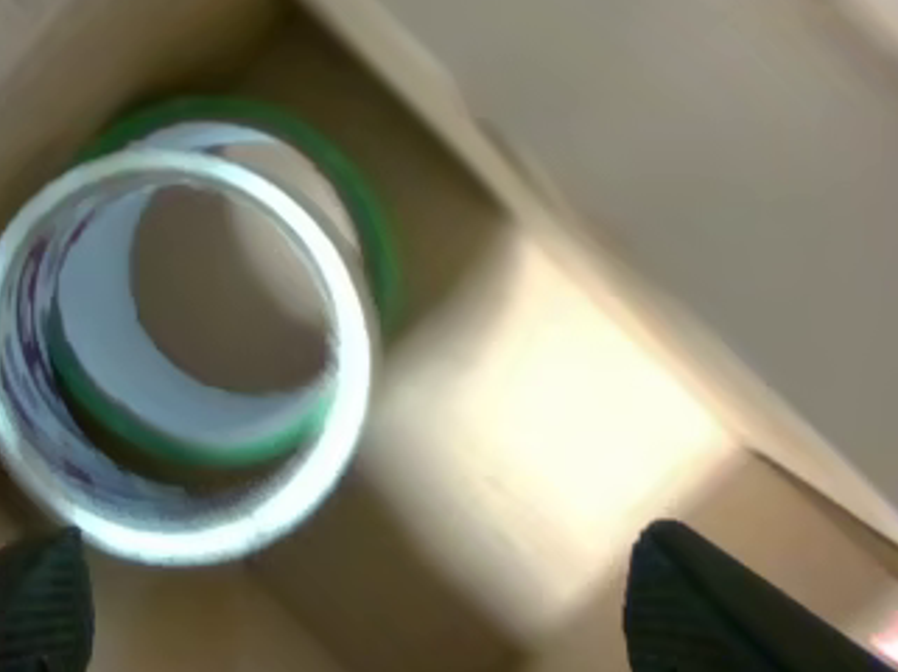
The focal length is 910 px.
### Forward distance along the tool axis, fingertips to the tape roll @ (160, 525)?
The tape roll @ (160, 525) lies ahead of the gripper tips, along the gripper axis, by 0.087 metres.

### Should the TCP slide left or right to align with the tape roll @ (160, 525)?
In this image, the tape roll @ (160, 525) sits on the gripper's left.

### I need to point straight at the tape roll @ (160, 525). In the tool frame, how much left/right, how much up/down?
To center the tape roll @ (160, 525) on the tool axis, the gripper moves 0.044 metres to the left and 0.067 metres down.

